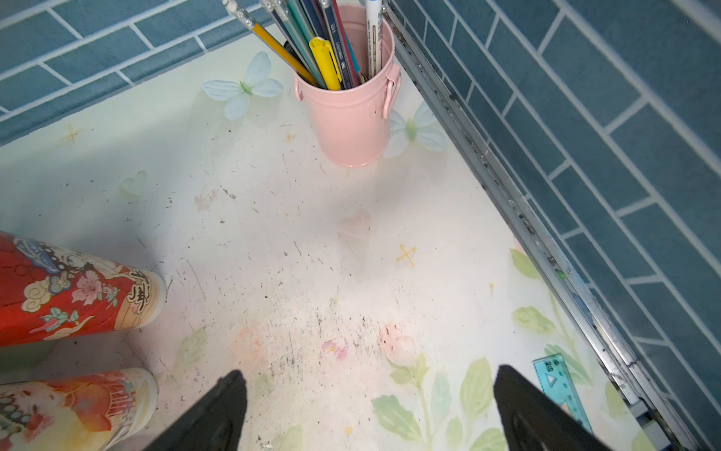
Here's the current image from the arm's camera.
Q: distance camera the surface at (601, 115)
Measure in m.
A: ~0.220 m
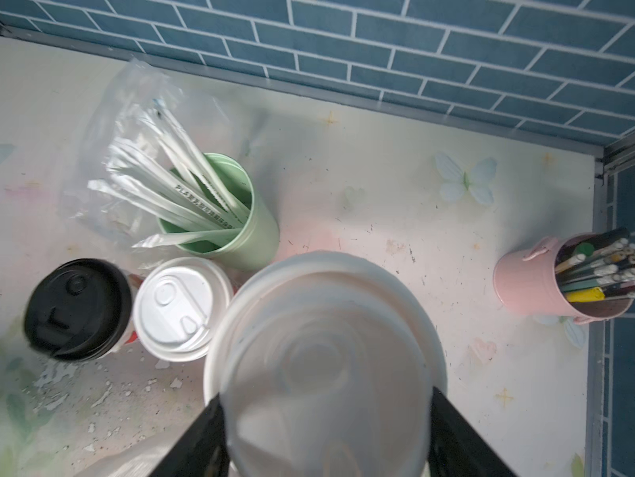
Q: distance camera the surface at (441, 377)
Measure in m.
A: ~0.089 m
